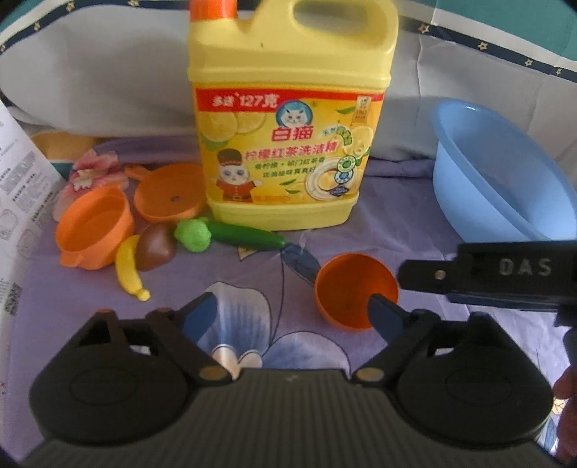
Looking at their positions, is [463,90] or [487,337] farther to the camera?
[463,90]

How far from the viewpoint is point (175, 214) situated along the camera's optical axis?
0.821 feet

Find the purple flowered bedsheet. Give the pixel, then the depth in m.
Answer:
(415, 230), 0.282 m

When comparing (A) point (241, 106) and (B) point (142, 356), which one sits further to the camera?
(A) point (241, 106)

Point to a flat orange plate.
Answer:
(171, 196)

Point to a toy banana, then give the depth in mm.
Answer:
[130, 268], 212 mm

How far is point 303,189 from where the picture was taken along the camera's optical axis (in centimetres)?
22.8

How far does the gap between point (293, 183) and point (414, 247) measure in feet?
0.49

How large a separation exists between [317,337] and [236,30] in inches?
9.09

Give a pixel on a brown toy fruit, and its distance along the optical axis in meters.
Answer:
(155, 247), 0.231 meters

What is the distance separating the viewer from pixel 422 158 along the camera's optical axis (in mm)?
341

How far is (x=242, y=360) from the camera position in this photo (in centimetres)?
18.6

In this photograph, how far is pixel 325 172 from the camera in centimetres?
21.8

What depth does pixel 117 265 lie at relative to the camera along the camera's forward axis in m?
0.21

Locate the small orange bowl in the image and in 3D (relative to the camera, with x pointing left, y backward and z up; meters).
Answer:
[355,292], at (-0.054, -0.214, -0.050)

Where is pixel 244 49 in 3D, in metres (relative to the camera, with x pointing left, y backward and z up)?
(0.029, -0.136, 0.113)

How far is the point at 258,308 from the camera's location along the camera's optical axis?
21.6cm

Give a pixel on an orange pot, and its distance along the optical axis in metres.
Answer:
[94,234], 0.238 metres

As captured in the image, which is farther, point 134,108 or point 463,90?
point 463,90

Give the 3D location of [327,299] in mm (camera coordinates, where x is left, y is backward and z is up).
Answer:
(-28, -203, -53)

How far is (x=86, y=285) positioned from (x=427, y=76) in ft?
1.60

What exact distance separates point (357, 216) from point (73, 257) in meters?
0.30

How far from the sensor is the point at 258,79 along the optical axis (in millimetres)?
152
